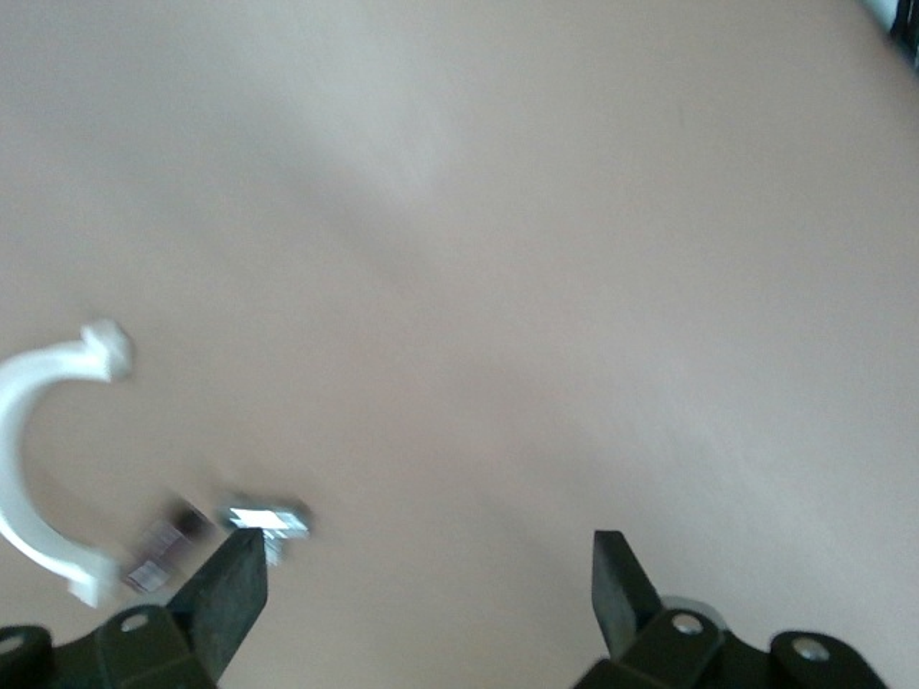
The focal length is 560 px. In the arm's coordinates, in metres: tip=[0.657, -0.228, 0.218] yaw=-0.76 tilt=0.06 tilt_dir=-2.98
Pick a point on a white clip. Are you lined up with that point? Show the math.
White clip: pixel (10, 467)
Spot straight below the gripper: (460, 397)
Gap right in the image ≈ -0.334 m
Gap up in the image ≈ -0.051 m
Image right, in the arm's axes = (cos(yaw), sin(yaw)) = (cos(-0.76), sin(-0.76)) = (0.725, -0.689)
Image up, in the arm's axes = (-sin(yaw), cos(yaw)) = (0.689, 0.725)
Move = gap right × image right + gap up × image up = -0.334 × (0.725, -0.689) + (-0.051) × (0.689, 0.725) = (-0.277, 0.193) m
New position = tip + move = (0.657, -0.228) + (-0.277, 0.193) = (0.380, -0.035) m
Length of the move = √((-0.277)² + 0.193²) = 0.338 m
Lined up (within 0.02 m)? 0.338 ≥ 0.02, so no
